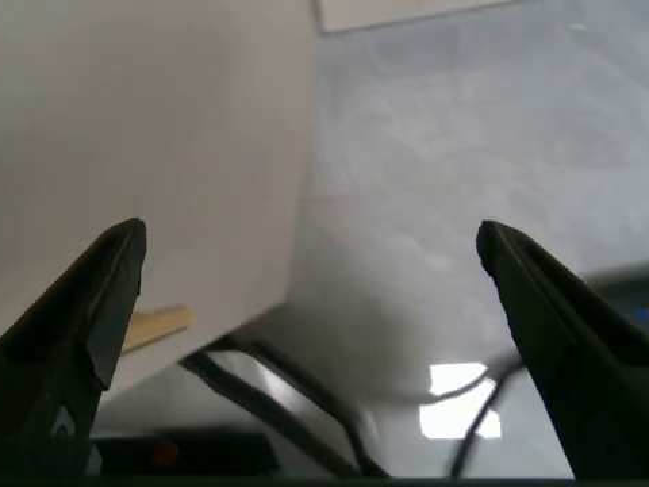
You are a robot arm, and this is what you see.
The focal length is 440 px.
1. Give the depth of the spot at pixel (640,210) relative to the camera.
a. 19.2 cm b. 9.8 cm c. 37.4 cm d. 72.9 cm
d
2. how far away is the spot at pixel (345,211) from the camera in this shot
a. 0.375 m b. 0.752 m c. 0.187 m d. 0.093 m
b
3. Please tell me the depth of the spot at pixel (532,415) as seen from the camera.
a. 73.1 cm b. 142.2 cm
a
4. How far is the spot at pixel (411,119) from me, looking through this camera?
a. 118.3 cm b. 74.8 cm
b
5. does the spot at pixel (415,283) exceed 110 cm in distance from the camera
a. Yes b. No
b
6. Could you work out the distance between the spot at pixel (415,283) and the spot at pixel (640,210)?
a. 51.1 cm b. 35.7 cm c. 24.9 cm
b
